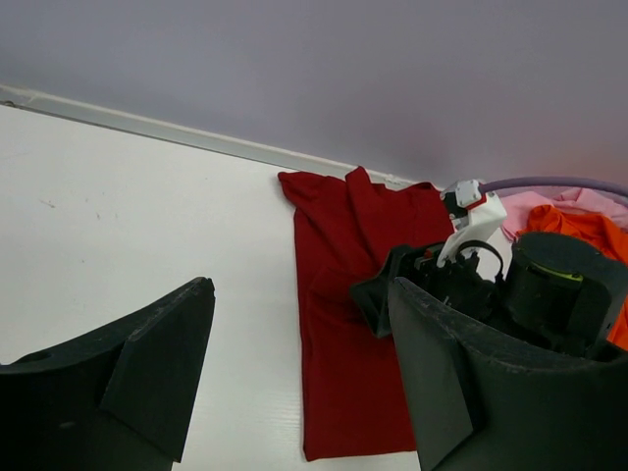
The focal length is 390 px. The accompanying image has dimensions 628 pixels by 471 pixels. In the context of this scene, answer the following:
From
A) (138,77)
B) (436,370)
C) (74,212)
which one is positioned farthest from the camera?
(138,77)

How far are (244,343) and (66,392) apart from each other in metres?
0.395

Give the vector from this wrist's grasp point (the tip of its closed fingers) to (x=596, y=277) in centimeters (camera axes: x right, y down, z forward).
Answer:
(18.2, 0.7, 9.0)

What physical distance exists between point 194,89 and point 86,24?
0.439 ft

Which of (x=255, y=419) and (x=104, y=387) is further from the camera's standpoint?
(x=255, y=419)

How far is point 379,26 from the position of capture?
432 mm

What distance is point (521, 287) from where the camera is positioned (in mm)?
268

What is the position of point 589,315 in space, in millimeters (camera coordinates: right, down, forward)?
(177, 48, 246)

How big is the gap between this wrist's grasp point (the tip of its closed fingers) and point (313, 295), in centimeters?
33.7

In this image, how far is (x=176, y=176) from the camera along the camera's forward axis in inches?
20.36

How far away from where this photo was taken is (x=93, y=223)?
45.3cm

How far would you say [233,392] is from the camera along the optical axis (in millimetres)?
417

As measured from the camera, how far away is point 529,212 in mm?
684

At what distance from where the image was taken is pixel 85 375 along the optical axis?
0.068 metres

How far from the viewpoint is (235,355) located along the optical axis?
1.430ft

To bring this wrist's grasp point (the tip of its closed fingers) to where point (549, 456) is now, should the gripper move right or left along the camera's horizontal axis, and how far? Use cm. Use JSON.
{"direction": "right", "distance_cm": 3.9}

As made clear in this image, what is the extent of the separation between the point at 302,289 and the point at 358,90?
0.896 feet

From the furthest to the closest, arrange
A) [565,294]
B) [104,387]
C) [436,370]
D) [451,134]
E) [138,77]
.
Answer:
[451,134] > [138,77] > [565,294] > [436,370] > [104,387]

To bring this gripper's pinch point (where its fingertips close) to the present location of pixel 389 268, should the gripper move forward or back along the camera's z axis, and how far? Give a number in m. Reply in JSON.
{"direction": "forward", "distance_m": 0.208}

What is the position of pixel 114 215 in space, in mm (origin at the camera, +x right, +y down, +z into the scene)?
(-247, -31, 465)

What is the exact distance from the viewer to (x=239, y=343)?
443 millimetres

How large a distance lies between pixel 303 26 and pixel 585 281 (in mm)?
380

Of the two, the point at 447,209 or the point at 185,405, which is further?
the point at 447,209

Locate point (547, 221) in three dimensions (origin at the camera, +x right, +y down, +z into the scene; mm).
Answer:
(392, -34, 648)

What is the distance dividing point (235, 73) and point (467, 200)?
13.34 inches

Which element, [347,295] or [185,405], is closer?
[185,405]
